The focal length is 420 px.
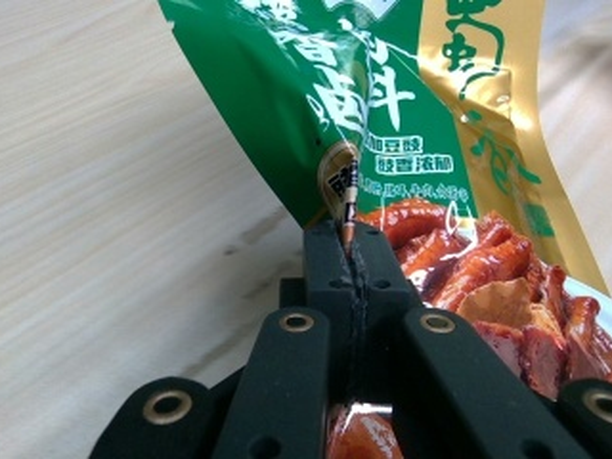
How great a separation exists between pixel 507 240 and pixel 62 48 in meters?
0.288

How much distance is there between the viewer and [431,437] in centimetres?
6.3

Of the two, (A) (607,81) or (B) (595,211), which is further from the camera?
(A) (607,81)

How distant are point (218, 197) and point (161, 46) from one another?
0.137 m

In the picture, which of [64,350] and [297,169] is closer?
[297,169]

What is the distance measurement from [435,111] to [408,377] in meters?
0.110

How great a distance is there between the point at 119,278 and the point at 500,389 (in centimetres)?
16.9

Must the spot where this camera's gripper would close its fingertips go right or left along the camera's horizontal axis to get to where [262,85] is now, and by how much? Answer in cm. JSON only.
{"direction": "left", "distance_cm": 2.0}

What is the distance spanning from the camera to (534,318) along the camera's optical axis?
0.126m

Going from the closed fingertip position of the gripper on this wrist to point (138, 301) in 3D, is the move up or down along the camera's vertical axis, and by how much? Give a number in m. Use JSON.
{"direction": "down", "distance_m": 0.024}

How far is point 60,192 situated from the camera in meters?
0.207

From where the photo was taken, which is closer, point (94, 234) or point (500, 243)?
point (500, 243)

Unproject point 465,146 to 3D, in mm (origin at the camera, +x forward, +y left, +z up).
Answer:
(153, -59, 31)

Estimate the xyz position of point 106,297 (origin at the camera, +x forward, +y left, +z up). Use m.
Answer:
(0.179, 0.087, -0.029)

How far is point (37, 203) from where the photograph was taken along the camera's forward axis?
20.1cm

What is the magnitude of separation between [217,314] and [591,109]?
0.302 metres

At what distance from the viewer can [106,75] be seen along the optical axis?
0.849 feet

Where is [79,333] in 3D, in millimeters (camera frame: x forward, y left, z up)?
(169, 93, -43)

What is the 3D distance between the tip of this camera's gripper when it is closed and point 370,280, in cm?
3.3

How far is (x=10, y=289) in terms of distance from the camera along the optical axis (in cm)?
17.6

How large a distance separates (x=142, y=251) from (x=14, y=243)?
57 mm

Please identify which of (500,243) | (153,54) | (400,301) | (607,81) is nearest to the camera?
(400,301)

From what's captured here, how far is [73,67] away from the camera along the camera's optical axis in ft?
0.852

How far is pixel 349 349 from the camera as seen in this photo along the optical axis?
0.259ft

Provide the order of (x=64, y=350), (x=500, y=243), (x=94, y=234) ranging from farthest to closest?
(x=94, y=234) → (x=64, y=350) → (x=500, y=243)

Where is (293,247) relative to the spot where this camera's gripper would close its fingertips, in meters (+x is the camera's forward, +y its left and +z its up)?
(0.092, 0.015, -0.001)

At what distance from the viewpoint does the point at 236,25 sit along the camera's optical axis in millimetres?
111
